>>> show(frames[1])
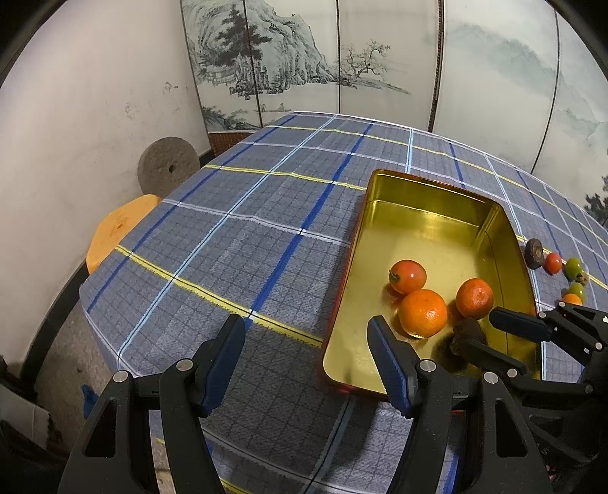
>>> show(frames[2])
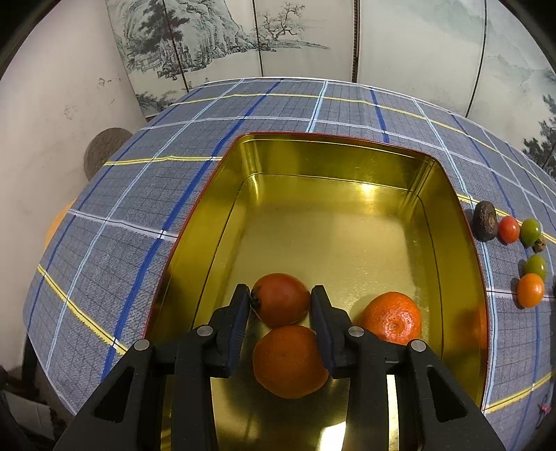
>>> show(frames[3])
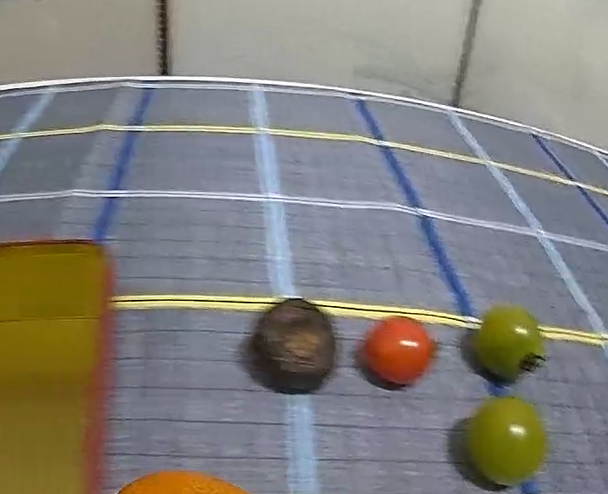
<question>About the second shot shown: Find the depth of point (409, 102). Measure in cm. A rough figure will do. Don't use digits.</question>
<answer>Thirty-three centimetres</answer>
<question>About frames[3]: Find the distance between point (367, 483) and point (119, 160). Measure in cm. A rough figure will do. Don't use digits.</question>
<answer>Twenty-nine centimetres</answer>
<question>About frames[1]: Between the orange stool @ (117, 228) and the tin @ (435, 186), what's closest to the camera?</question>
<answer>The tin</answer>
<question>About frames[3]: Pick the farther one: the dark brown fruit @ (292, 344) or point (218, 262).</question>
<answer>Point (218, 262)</answer>
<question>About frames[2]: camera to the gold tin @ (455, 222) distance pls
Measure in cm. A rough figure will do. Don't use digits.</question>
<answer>Eleven centimetres</answer>
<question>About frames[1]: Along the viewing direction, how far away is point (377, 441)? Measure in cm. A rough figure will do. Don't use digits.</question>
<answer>Twelve centimetres</answer>
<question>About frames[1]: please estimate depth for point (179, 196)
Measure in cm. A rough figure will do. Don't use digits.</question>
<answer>Thirty-three centimetres</answer>
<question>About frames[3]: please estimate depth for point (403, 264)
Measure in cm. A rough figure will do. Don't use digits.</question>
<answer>Thirty-two centimetres</answer>
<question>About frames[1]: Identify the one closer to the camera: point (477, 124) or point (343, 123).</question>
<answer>Point (343, 123)</answer>
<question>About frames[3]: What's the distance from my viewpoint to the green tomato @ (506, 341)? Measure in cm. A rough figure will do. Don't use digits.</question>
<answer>Twenty-four centimetres</answer>
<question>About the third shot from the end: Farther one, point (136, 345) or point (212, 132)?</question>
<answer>Point (212, 132)</answer>
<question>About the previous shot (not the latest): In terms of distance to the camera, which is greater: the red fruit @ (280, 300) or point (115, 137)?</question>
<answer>Point (115, 137)</answer>
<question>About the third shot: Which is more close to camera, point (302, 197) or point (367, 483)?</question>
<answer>Point (367, 483)</answer>
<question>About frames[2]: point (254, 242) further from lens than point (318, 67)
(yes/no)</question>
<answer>No</answer>
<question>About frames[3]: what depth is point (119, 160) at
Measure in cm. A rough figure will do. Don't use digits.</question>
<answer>Thirty-eight centimetres</answer>
